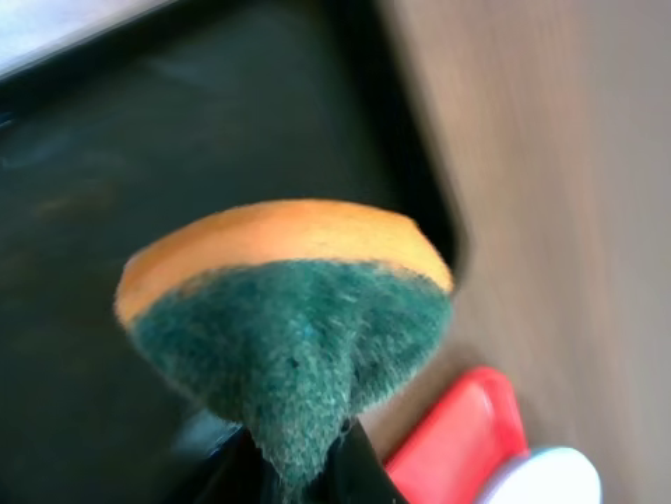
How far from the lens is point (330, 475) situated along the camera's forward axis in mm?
61

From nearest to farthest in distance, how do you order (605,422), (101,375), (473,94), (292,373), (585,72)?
(292,373), (101,375), (473,94), (585,72), (605,422)

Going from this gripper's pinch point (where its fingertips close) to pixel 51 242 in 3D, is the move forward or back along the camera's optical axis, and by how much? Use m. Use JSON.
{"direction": "forward", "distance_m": 0.073}

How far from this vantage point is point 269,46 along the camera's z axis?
0.711ft

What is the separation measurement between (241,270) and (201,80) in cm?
15.4

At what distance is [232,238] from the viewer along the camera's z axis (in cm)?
7.6

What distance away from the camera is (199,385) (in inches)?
2.95

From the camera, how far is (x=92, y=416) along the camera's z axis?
186 mm

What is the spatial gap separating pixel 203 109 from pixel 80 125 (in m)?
0.052

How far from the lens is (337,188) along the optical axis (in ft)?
0.827

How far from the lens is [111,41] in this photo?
0.171m

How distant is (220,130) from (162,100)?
2.8 cm

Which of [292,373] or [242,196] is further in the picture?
[242,196]

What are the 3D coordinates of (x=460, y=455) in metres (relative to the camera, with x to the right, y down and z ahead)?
(0.100, 0.164, 0.370)

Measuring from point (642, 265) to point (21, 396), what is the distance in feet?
1.692

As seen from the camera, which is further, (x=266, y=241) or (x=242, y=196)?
(x=242, y=196)

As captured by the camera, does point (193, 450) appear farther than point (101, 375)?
Yes

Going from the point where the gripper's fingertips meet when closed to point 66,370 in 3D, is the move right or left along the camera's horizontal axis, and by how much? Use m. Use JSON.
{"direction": "left", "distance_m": 0.103}

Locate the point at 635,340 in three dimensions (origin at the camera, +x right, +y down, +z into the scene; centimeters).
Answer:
(33.1, 9.8, 52.0)

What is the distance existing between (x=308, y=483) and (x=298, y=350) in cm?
2.0

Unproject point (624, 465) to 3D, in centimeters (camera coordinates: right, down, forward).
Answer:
(38.4, 28.5, 62.4)

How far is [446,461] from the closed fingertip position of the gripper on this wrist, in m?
0.308

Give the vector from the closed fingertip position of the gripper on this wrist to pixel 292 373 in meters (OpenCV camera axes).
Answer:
(0.000, -0.015, -0.025)

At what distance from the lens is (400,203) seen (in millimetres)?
277

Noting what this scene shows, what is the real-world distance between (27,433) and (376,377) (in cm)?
16.7

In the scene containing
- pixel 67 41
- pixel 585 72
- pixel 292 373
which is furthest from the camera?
pixel 585 72

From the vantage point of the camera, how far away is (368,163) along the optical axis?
0.263m
